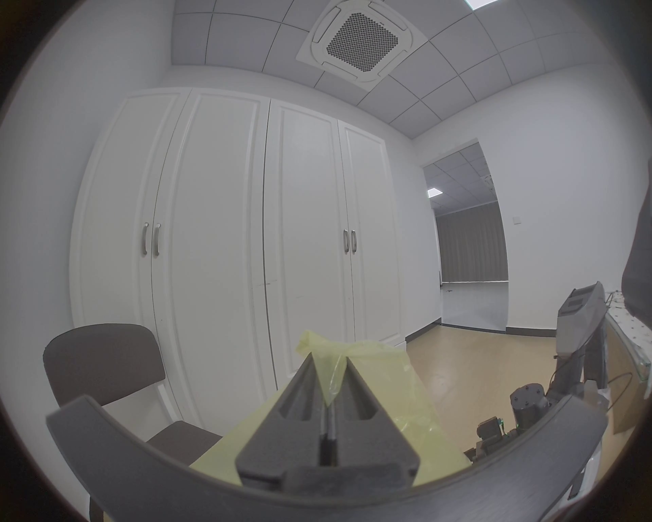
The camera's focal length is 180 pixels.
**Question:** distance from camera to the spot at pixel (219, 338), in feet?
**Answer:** about 1.7 ft

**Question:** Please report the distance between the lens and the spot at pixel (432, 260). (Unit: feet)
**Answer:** about 7.3 ft

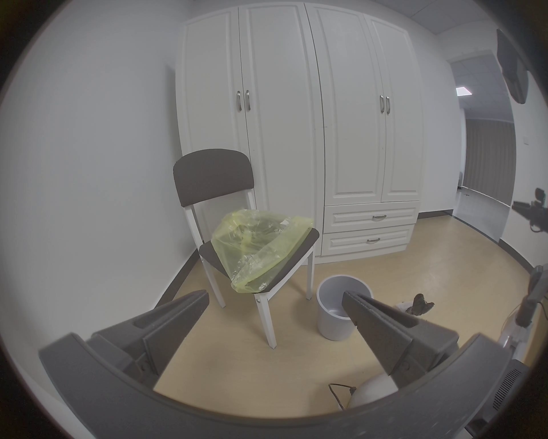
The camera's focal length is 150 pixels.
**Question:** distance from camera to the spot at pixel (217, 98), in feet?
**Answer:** about 2.0 ft

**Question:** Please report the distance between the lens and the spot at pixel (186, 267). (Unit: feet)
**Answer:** about 3.3 ft

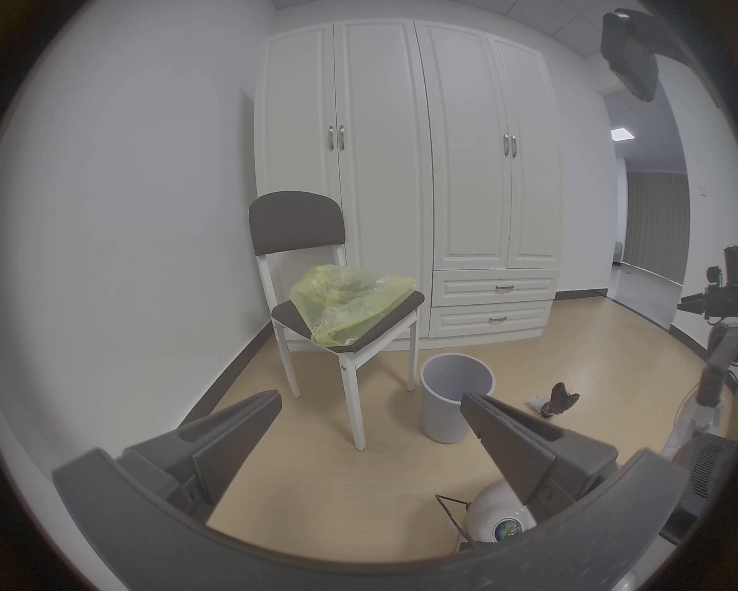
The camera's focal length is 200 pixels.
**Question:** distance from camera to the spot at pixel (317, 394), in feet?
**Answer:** about 2.6 ft

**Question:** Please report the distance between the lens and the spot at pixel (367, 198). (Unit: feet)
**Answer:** about 2.6 ft

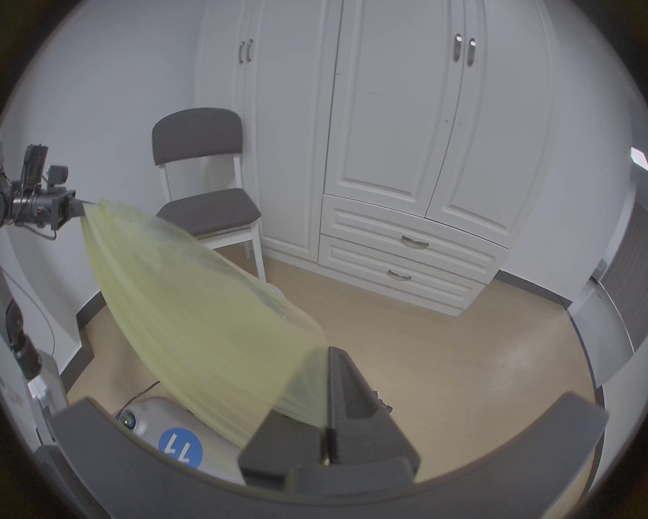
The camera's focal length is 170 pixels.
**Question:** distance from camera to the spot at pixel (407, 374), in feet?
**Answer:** about 1.8 ft

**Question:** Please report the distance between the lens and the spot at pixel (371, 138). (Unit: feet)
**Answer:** about 1.6 ft

